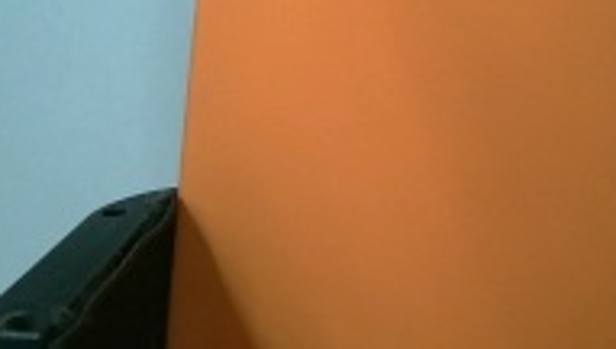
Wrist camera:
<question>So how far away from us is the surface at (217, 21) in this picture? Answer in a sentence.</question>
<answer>From where the picture was taken, the surface at (217, 21) is about 86 mm away.</answer>
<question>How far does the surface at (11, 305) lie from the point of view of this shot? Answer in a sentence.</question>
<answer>In this image, the depth of the surface at (11, 305) is roughly 67 mm.</answer>
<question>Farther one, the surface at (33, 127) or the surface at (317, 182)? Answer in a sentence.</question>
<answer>Comparing the surface at (33, 127) with the surface at (317, 182), the object at greater depth is the surface at (33, 127).</answer>
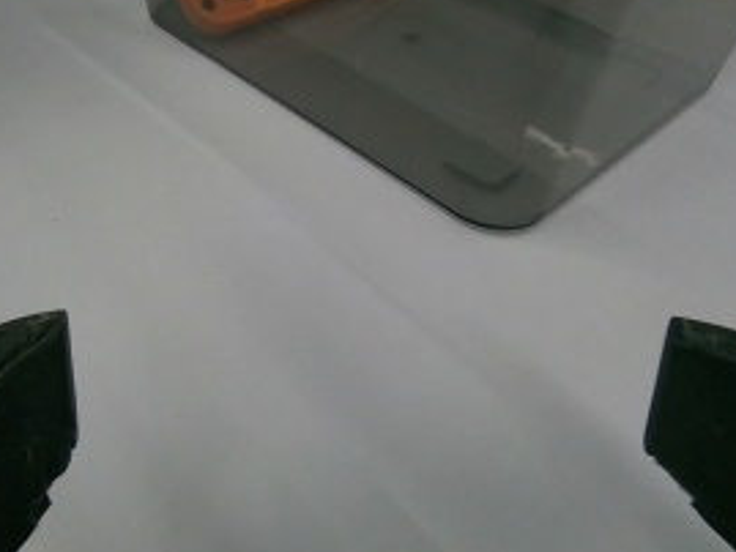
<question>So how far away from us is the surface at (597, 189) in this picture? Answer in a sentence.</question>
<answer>From where the picture was taken, the surface at (597, 189) is about 222 mm away.</answer>
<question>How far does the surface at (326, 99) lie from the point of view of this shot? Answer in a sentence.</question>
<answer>In this image, the depth of the surface at (326, 99) is roughly 247 mm.</answer>
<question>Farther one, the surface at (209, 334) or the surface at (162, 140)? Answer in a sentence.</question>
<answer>Comparing the surface at (209, 334) with the surface at (162, 140), the object at greater depth is the surface at (162, 140).</answer>
